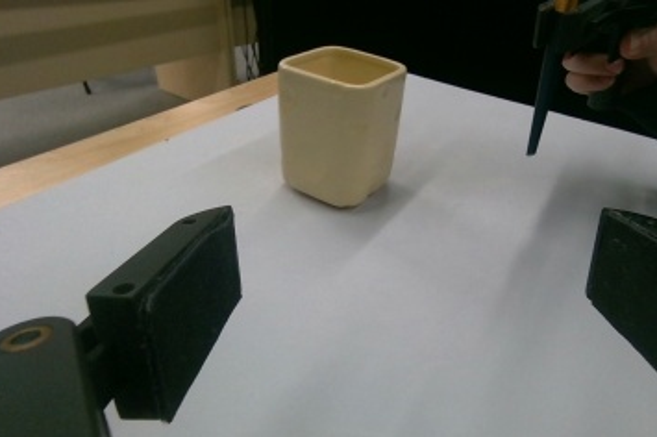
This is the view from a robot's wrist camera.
Judging by the image, how wide do you think the cream square cup seen at (354, 169) is (millimetres)? Digits only.
96
How long is the cream square cup seen at (354, 169) from one end to the other (millimetres)? Digits only.
136
Checking: how far is the cream square cup seen at (354, 169) from my camera right now (millimetres)? Digits only.
322
